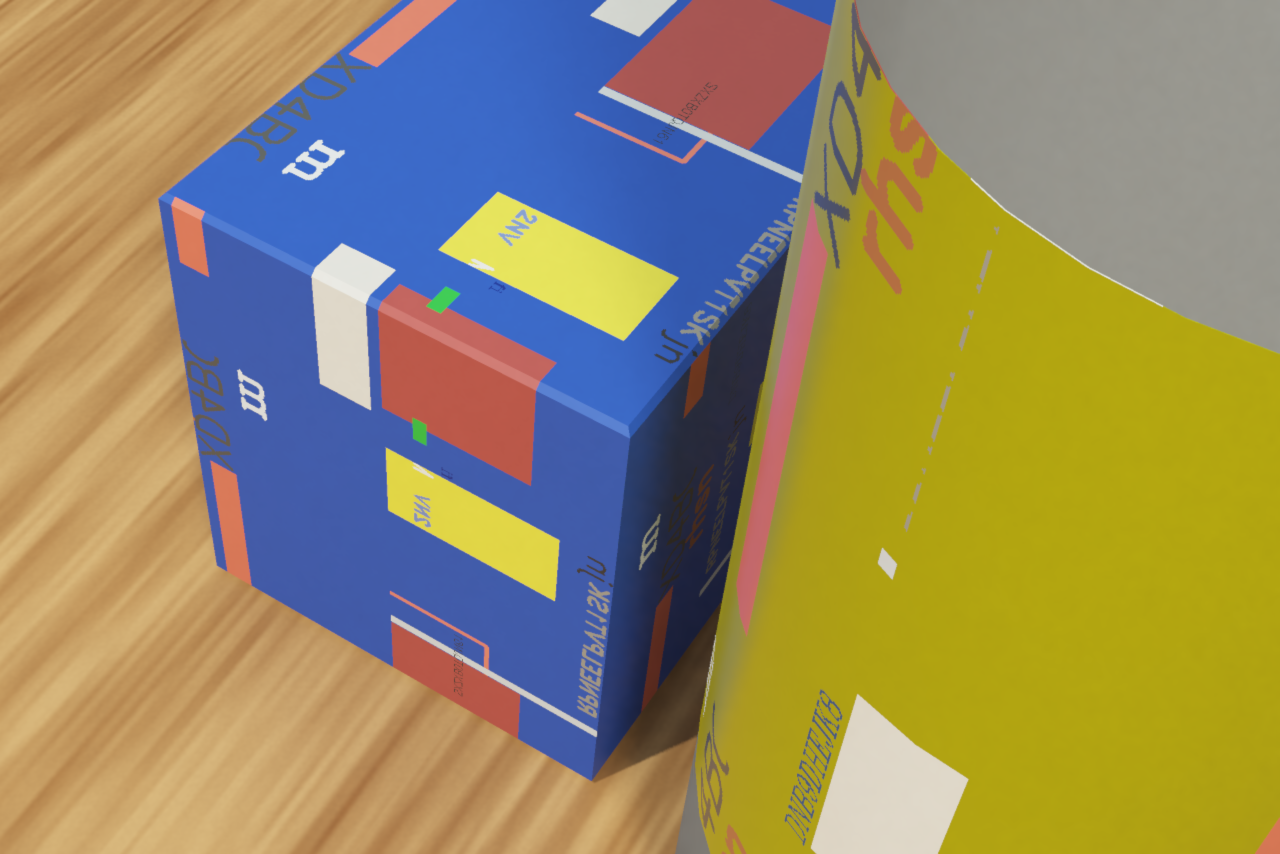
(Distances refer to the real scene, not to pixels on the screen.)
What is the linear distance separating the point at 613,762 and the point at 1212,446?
0.156 meters

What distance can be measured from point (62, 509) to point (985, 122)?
202 millimetres

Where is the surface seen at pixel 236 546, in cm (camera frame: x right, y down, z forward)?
(-5.9, 1.7, 26.8)

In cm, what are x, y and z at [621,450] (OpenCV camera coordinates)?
(-0.2, 0.3, 20.4)

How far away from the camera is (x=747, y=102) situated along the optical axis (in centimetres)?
24.0

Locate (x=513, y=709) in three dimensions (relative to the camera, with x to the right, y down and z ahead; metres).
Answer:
(-0.018, 0.039, 0.255)

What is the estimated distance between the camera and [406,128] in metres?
0.231

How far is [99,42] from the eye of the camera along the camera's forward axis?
1.168 ft

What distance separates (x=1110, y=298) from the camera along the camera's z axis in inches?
4.47

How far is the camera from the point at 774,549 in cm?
16.6

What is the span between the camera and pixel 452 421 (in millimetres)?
218

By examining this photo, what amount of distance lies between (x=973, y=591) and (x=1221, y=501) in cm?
2.4

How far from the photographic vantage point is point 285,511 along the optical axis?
254 millimetres

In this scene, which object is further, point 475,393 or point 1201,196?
point 475,393

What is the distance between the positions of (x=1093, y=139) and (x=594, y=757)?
16.0 centimetres

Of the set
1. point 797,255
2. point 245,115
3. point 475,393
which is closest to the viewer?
point 797,255

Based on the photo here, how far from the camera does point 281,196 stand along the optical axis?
0.221 m

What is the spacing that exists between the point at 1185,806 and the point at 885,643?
0.087 feet

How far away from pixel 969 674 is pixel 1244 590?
0.087 ft

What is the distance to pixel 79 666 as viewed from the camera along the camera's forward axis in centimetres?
26.3

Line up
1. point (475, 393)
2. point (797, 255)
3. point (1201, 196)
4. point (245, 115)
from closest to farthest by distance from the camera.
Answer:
point (1201, 196)
point (797, 255)
point (475, 393)
point (245, 115)

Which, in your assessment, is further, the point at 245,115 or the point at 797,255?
the point at 245,115

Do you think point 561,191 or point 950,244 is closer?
point 950,244
